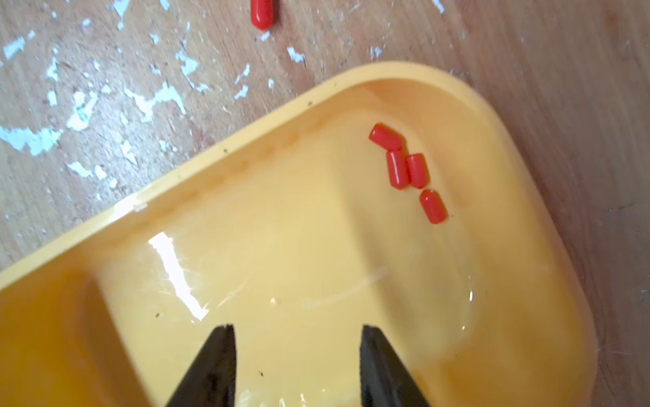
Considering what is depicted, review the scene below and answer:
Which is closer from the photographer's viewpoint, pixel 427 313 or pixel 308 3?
pixel 308 3

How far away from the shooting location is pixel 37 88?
17.0 cm

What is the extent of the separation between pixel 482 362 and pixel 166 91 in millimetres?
224

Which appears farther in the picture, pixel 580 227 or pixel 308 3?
pixel 580 227

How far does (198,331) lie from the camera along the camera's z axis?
0.647 feet

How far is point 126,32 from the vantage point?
0.17m

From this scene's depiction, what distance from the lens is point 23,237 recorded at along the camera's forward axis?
183mm

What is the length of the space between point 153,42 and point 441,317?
0.731 feet

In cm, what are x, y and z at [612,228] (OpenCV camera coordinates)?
(16.9, 1.2, 20.6)

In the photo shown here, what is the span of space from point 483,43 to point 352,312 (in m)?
0.16

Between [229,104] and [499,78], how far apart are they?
156mm

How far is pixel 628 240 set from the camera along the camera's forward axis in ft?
0.68

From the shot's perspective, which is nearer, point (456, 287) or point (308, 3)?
point (308, 3)

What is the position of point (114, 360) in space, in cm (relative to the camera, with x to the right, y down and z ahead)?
(-12.4, 8.5, 19.6)

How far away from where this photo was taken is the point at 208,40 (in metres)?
0.17

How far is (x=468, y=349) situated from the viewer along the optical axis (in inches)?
7.98

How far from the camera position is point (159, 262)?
19.0 centimetres

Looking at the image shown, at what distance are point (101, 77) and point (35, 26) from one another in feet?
0.15

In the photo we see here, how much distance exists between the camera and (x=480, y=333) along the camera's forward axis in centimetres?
20.2

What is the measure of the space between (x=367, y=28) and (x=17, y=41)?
198 mm

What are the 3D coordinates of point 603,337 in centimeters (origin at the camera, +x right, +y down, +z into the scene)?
(16.6, 7.3, 21.6)
